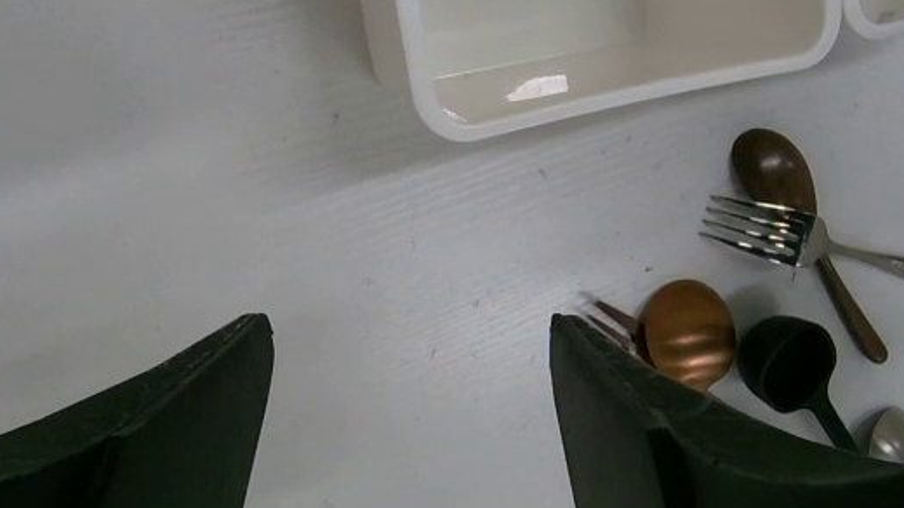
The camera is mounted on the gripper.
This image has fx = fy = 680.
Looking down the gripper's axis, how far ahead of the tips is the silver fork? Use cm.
13
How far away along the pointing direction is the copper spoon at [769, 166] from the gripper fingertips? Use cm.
15
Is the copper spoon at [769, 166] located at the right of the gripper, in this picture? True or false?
True
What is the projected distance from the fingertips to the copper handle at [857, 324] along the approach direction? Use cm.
12
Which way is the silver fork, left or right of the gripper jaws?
right
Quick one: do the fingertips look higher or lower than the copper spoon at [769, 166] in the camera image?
Lower
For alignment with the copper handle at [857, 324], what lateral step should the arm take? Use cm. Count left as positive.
-23
